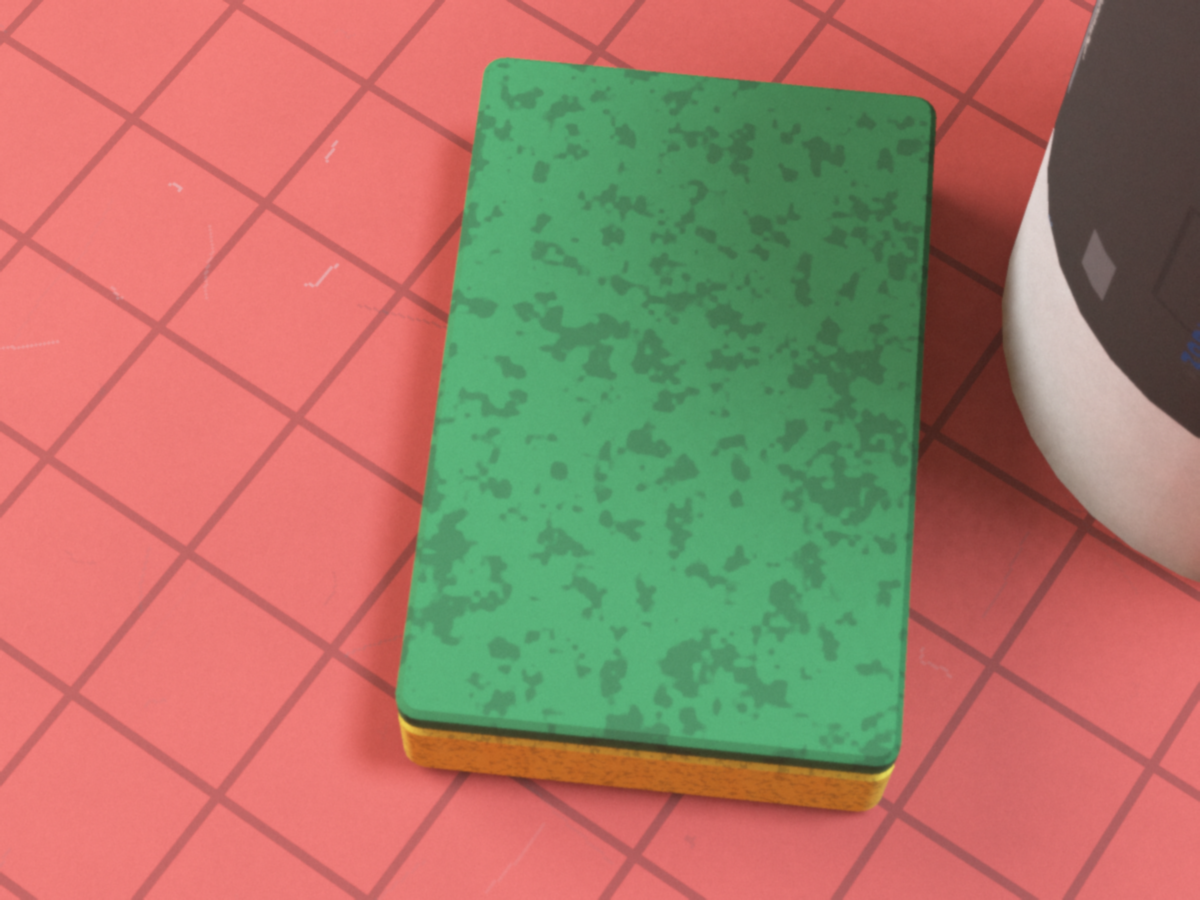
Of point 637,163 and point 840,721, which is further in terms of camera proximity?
point 637,163

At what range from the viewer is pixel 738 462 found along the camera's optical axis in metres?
0.357

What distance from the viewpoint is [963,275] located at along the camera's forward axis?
1.304 feet

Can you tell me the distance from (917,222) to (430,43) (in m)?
0.089

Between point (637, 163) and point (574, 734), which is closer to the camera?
point (574, 734)

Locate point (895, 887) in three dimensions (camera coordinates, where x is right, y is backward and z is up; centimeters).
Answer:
(4.1, -35.8, -6.1)

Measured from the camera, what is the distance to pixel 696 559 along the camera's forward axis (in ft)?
1.153

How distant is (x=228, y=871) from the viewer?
1.173ft

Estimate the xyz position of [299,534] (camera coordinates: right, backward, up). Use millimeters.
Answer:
(-44, -378, -12)

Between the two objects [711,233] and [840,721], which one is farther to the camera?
[711,233]

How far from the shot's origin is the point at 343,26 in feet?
1.359

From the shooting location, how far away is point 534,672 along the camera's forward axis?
0.344 meters

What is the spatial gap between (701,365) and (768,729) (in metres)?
0.054

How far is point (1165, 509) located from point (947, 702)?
0.041 m

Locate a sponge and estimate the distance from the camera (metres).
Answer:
[676,438], 0.359 metres

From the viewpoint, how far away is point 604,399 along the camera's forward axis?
361 mm

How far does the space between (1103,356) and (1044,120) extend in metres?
0.072

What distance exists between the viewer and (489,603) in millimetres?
348
